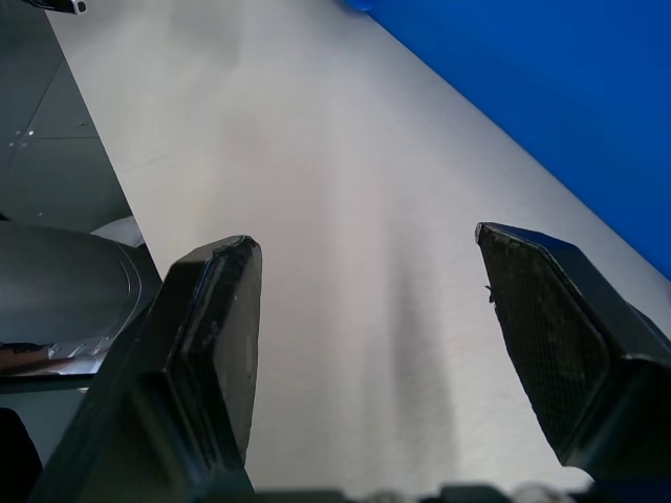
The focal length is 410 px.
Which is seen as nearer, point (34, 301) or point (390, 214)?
point (390, 214)

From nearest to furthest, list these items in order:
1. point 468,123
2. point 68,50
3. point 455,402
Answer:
point 455,402
point 468,123
point 68,50

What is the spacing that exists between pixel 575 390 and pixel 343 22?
264 mm

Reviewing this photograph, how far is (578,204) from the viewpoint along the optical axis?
17.8 cm

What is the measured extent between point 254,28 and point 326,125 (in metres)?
0.11

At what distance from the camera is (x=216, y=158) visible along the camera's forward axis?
0.754 ft

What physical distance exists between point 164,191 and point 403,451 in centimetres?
17.6

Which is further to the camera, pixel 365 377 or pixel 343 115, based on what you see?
pixel 343 115

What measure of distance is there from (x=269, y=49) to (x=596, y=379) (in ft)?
0.88

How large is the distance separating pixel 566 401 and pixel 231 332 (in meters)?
0.06

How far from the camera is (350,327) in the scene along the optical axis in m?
0.17

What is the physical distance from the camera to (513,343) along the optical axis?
8.2cm

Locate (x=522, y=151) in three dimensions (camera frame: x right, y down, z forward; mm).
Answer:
(91, -46, 196)

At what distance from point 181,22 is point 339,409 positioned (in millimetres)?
289

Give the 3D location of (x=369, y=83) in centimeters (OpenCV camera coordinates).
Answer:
(2.1, -9.5, 23.6)

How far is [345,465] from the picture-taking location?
0.15 meters

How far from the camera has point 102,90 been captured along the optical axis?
10.81 inches

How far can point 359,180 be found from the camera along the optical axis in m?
0.21

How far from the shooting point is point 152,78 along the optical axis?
10.74 inches

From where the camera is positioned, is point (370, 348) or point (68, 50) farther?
point (68, 50)

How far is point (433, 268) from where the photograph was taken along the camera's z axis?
181mm

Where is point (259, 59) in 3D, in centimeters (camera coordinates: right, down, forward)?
(-4.8, -12.2, 26.4)

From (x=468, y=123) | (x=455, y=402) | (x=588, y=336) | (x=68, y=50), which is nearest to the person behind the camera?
(x=588, y=336)
